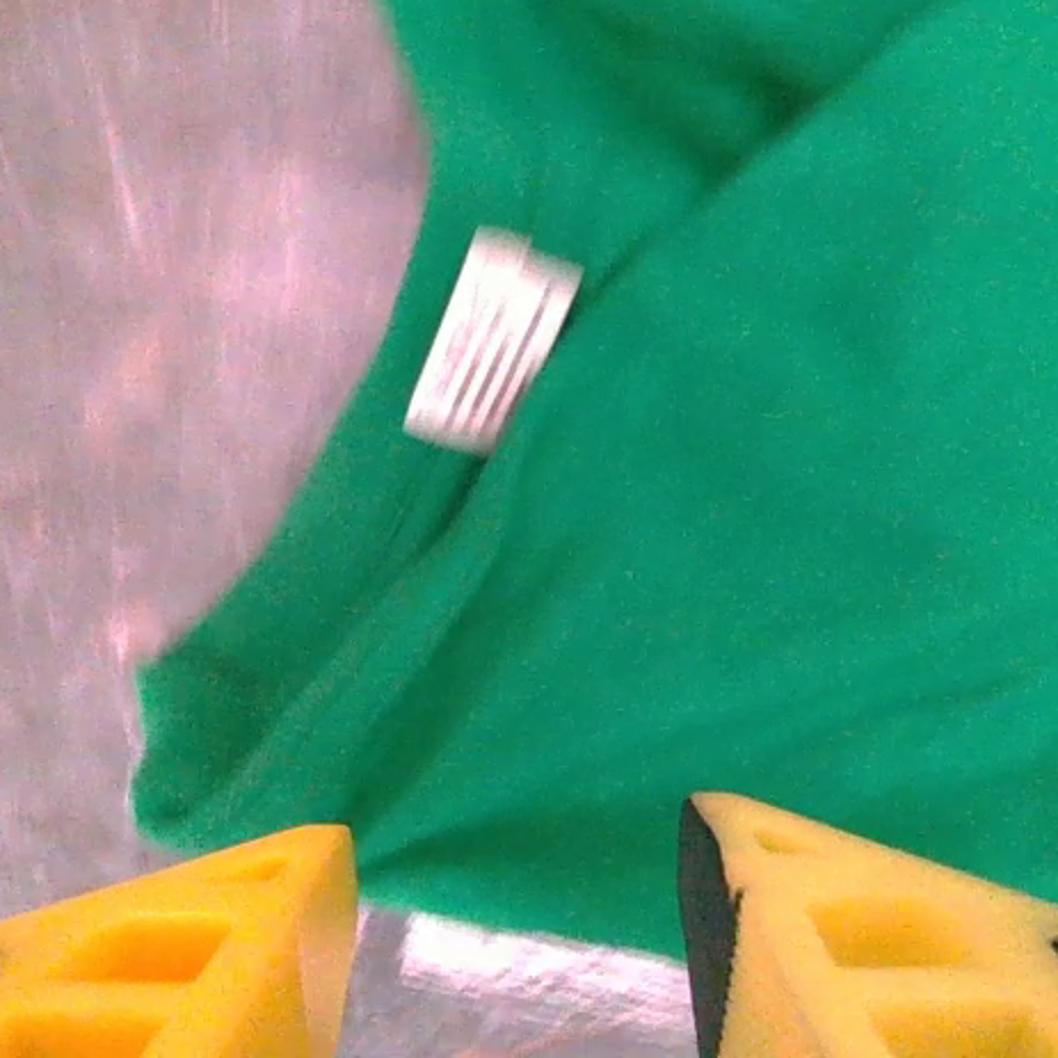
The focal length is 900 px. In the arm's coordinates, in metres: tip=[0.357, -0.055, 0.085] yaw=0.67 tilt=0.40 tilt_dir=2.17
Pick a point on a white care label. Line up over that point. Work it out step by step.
White care label: pixel (510, 298)
Spot straight below the gripper: (506, 694)
Gap right in the image: about 0.002 m
Gap up in the image: about 0.069 m
Image right, in the arm's axes = (cos(yaw), sin(yaw)) = (cos(0.67), sin(0.67)) = (0.784, 0.621)
Image up, in the arm's axes = (-sin(yaw), cos(yaw)) = (-0.621, 0.784)
Move = gap right * image right + gap up * image up = 0.002 * (0.784, 0.621) + 0.069 * (-0.621, 0.784) = (-0.041, 0.055) m
Goal = tip + move = (0.357, -0.055) + (-0.041, 0.055) = (0.316, 0.000) m
Length of the move = sqrt((-0.041)^2 + 0.055^2) = 0.069 m
Lined up before the move (within 0.02 m)? 0.069 >= 0.02, so no
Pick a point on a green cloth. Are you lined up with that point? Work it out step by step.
Green cloth: pixel (851, 522)
Spot straight below the gripper: (506, 694)
Gap right in the image: about 0.059 m
Gap up in the image: about 0.030 m
Image right, in the arm's axes = (cos(yaw), sin(yaw)) = (cos(0.67), sin(0.67)) = (0.784, 0.621)
Image up, in the arm's axes = (-sin(yaw), cos(yaw)) = (-0.621, 0.784)
Move = gap right * image right + gap up * image up = 0.059 * (0.784, 0.621) + 0.030 * (-0.621, 0.784) = (0.028, 0.060) m
Goal = tip + move = (0.357, -0.055) + (0.028, 0.060) = (0.385, 0.005) m
Length of the move = sqrt(0.028^2 + 0.060^2) = 0.066 m
Lined up (within 0.02 m)? 0.066 >= 0.02, so no
